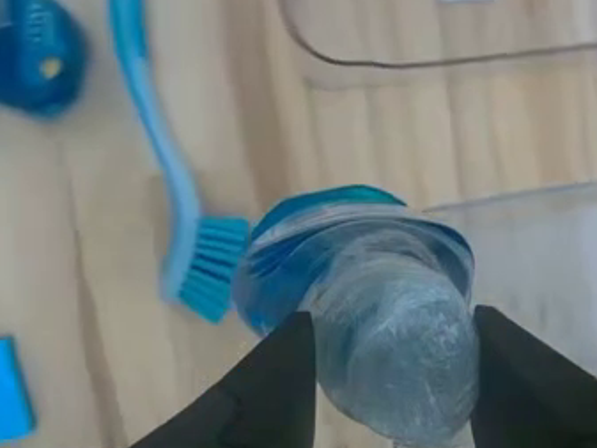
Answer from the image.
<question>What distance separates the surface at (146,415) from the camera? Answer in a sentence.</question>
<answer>In this image, the depth of the surface at (146,415) is roughly 37.9 centimeters.</answer>
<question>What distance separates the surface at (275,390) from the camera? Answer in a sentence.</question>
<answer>The estimated depth of the surface at (275,390) from the camera is 7.2 centimeters.</answer>
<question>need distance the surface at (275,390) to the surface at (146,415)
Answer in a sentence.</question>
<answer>A string stretched from the surface at (275,390) to the surface at (146,415) would measure 33.9 centimeters.</answer>
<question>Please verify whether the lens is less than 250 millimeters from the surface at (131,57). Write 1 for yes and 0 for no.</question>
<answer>0</answer>
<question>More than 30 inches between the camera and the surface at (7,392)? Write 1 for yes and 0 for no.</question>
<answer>0</answer>
